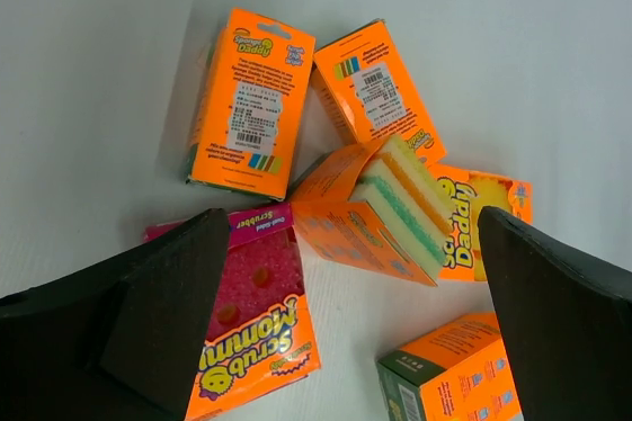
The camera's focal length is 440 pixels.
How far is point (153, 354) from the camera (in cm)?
9.6
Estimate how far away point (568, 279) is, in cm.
8.7
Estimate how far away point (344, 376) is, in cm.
38.4
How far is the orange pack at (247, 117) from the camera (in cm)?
32.9
